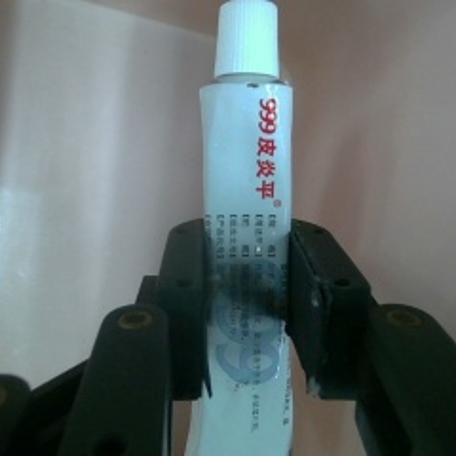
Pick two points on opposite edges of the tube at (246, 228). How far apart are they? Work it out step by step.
Real size ≈ 2.0 cm
Edges: (206, 228), (289, 228)
Apparent size = 289 − 206 = 83 px
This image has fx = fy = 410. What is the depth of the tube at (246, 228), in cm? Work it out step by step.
Distance = focal length × real size ÷ apparent size = 410 × 2.0 ÷ 83 = 9.9 cm
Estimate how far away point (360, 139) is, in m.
0.145
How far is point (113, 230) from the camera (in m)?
0.182
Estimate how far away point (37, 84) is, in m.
0.167
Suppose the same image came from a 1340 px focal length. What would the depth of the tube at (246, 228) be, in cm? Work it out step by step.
Distance = focal length × real size ÷ apparent size = 1340 × 2.0 ÷ 83 = 32.3 cm
